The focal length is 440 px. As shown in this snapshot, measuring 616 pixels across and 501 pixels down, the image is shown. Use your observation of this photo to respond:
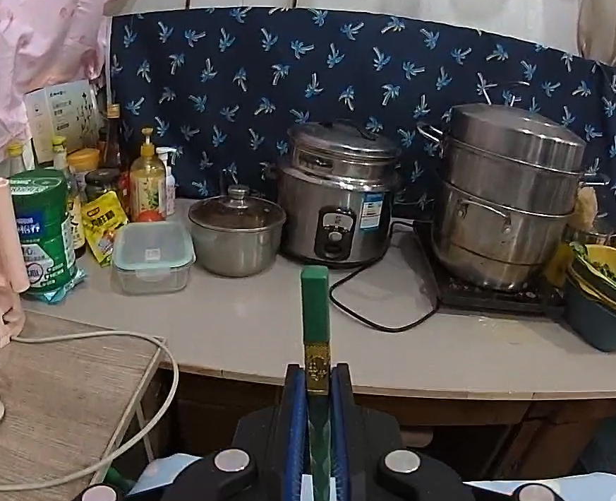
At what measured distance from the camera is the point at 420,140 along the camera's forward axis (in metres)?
1.021

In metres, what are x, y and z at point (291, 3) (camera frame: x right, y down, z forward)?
(-0.044, -0.634, 0.990)

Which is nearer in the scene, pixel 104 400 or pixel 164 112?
pixel 104 400

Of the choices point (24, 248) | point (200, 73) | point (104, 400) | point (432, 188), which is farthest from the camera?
point (432, 188)

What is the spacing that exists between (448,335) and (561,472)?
0.618 m

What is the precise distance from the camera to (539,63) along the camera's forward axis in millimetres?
901

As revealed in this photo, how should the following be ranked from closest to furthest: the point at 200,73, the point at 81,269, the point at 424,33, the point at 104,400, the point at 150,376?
the point at 104,400 < the point at 150,376 < the point at 81,269 < the point at 424,33 < the point at 200,73

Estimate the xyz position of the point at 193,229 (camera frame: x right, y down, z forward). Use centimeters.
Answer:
(-21.7, -4.1, 80.5)

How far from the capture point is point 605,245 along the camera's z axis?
2.562ft

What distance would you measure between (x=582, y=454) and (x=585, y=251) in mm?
628

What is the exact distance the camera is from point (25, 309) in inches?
23.40

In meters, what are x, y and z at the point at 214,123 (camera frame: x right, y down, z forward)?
(-0.238, -0.325, 1.061)

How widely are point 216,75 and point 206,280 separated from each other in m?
0.522

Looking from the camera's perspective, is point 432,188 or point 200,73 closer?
point 200,73

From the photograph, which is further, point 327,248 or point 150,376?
point 327,248

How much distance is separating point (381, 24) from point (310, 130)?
1.114 ft

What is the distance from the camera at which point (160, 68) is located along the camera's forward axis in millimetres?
989

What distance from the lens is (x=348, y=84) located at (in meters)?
0.969

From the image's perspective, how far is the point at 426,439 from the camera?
3.616ft

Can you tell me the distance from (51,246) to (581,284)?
94.4 centimetres

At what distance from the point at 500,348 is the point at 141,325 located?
1.973 feet

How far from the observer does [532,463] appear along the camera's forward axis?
0.827 meters

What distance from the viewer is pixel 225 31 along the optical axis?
93.2 centimetres
